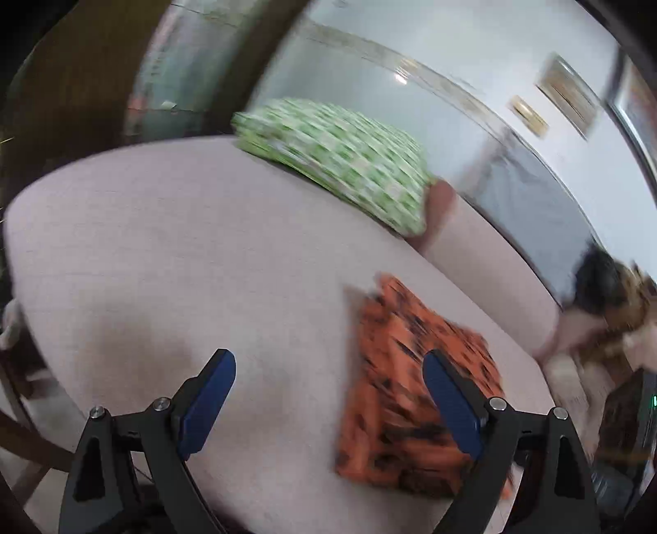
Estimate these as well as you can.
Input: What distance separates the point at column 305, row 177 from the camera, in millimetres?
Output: 628 millimetres.
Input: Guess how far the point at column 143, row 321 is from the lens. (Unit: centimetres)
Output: 16.2 centimetres.
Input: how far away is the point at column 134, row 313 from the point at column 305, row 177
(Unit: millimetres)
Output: 569 millimetres.
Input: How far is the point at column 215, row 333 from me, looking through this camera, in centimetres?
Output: 19.7 centimetres.
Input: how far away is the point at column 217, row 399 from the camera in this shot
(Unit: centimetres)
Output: 8.6 centimetres.
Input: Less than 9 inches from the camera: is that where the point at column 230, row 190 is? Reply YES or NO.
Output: NO.
